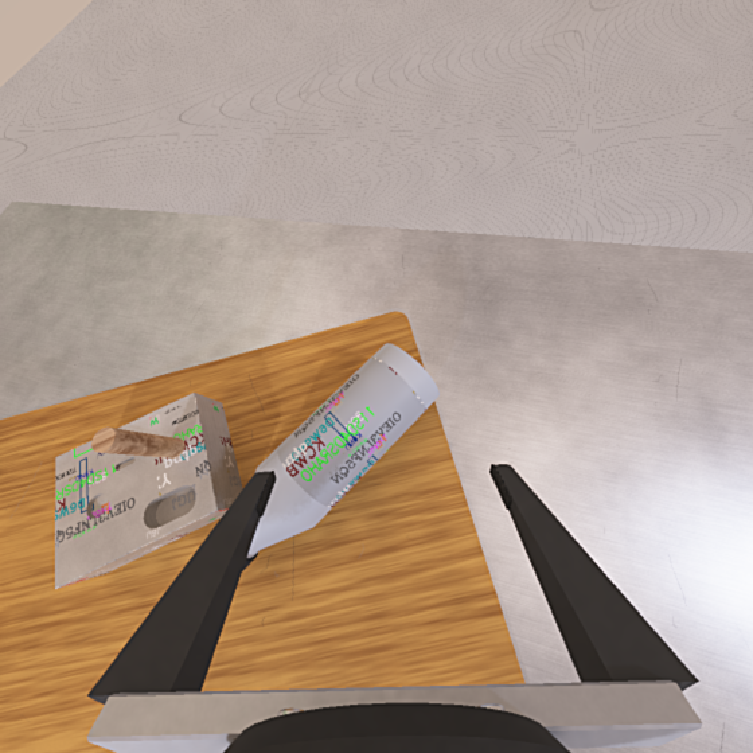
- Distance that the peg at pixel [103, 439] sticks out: 2 inches
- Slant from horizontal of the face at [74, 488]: 0 degrees
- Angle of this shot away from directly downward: 21 degrees
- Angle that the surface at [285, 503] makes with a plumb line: 68 degrees
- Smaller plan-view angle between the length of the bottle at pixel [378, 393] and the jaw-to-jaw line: 43 degrees
